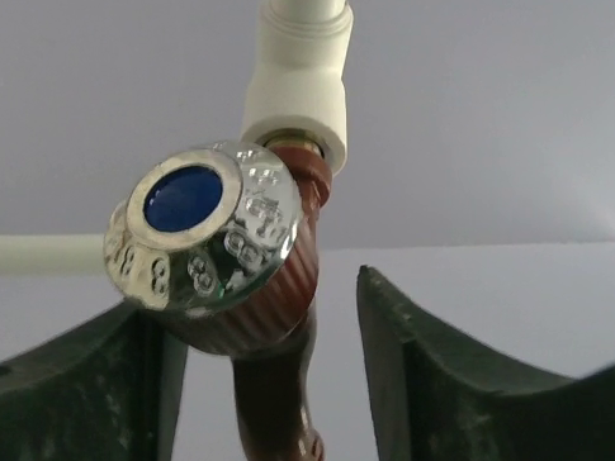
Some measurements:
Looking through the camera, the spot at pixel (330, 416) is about 52 centimetres away.
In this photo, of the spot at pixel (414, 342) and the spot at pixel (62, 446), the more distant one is the spot at pixel (414, 342).
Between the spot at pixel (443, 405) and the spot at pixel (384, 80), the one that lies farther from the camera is the spot at pixel (384, 80).
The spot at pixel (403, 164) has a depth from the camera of 62 centimetres.
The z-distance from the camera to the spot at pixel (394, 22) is 50 centimetres.
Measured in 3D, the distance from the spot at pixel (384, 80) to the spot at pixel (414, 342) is 49 centimetres.
